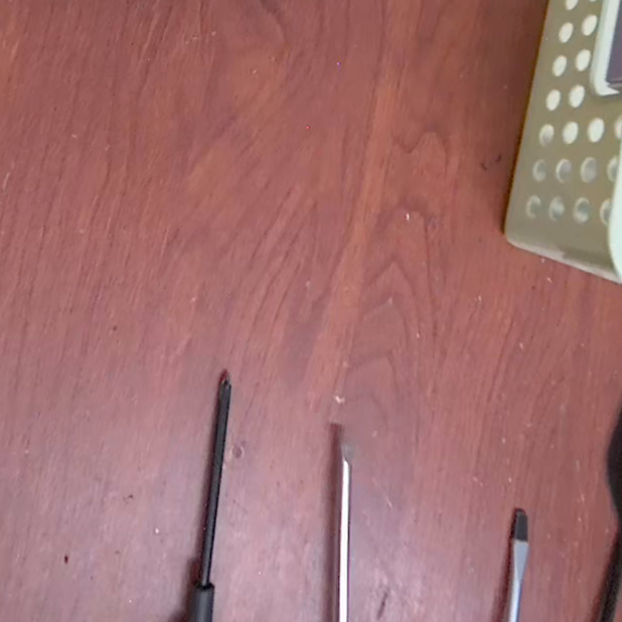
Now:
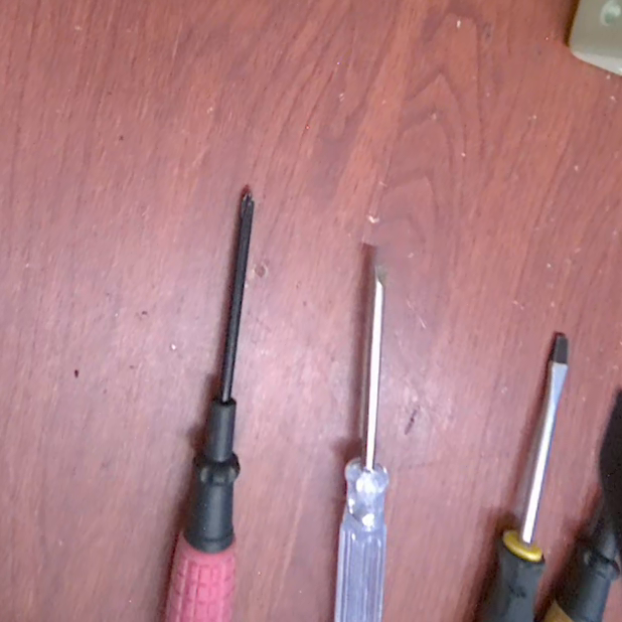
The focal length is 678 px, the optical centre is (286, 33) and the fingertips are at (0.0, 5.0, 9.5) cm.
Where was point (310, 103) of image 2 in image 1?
[280, 291]
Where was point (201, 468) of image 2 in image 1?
out of view
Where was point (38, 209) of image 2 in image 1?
[39, 397]
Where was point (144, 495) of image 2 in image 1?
out of view
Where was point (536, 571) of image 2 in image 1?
out of view
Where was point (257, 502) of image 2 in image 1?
out of view
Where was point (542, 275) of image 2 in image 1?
[499, 450]
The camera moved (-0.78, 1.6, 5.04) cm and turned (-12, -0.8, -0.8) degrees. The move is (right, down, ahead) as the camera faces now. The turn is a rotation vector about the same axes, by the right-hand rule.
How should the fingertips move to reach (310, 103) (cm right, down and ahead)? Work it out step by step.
In image 1: (280, 291)
Lens distortion: small, but non-square pixels can throw off triangulation
Depth by eye ≈ 23.9 cm
Right of the camera ≈ 0.9 cm
Down from the camera ≈ 2.3 cm
Offset = (right, down, depth) - fingertips = (0.9, 2.3, 23.9) - (0.0, 5.0, 9.5) = (0.9, -2.7, 14.4) cm
If I closed now, would that point be between the fingertips? no
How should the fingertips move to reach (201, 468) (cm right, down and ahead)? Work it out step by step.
In image 1: out of view, so can't triangulate
Depth by eye ≈ 22.5 cm
Right of the camera ≈ -2.8 cm
Down from the camera ≈ 13.5 cm
Offset = (right, down, depth) - fingertips = (-2.8, 13.5, 22.5) - (0.0, 5.0, 9.5) = (-2.8, 8.5, 13.0) cm
If I closed now, would that point be between the fingertips? no
